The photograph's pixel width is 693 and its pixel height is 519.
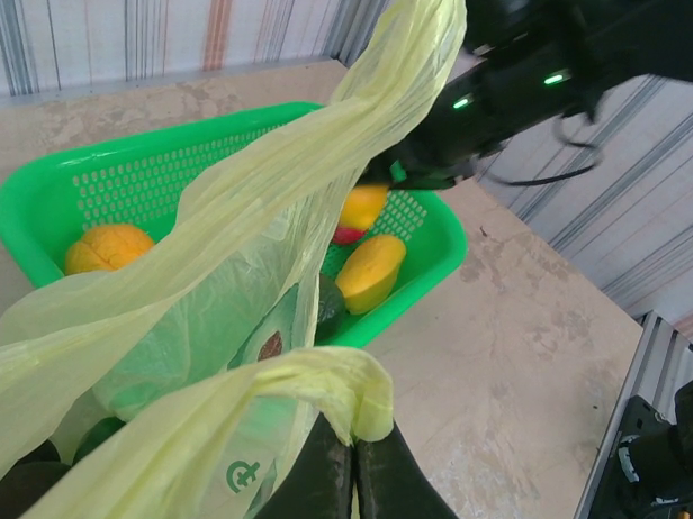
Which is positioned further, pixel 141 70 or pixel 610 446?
pixel 141 70

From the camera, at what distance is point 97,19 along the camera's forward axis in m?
0.516

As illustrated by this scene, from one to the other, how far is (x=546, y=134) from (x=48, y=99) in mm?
706

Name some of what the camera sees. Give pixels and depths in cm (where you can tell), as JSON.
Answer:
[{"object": "gathered yellow-green film", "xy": [273, 325]}, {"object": "orange fruit", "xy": [107, 245], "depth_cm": 33.6}]

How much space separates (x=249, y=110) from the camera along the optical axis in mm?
459

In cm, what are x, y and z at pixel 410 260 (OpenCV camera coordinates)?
(7.4, 0.1, 51.3)

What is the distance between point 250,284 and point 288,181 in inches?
4.74

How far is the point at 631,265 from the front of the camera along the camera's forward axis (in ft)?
2.292

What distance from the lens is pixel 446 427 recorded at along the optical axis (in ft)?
1.419

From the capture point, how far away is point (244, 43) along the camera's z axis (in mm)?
703

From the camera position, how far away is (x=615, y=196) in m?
0.674

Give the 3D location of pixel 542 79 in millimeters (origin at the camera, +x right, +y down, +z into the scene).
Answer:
(120, -111, 265)

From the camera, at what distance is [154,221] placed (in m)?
0.428

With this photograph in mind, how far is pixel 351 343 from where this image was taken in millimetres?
334

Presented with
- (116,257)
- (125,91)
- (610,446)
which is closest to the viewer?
(116,257)

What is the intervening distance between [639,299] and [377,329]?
1.893 feet

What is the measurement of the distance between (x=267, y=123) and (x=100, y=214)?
0.192m

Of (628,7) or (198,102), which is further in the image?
(198,102)
